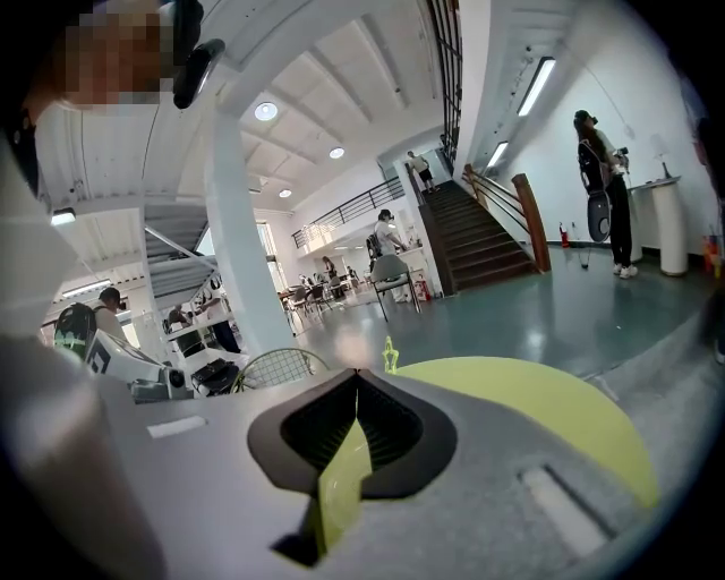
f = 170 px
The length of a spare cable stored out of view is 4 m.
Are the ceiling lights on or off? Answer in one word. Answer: On
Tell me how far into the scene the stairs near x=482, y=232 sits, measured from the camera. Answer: roughly 253 cm
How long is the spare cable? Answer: 4 m
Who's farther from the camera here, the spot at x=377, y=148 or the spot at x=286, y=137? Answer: the spot at x=377, y=148
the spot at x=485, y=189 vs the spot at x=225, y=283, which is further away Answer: the spot at x=485, y=189
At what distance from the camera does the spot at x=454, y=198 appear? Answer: roughly 384 cm
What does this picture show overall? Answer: A fisheye view past a dark gripper into a bright, white-walled hall with a staircase, chairs and several people.
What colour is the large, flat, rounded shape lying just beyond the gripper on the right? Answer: Yellow-green
